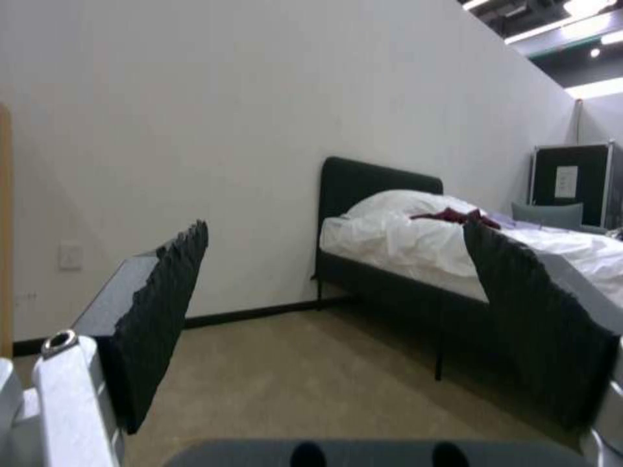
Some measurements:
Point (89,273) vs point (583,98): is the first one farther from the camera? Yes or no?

No.

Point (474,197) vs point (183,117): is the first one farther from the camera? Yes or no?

Yes.

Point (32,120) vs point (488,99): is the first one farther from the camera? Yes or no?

No.

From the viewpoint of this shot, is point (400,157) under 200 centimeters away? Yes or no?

No.

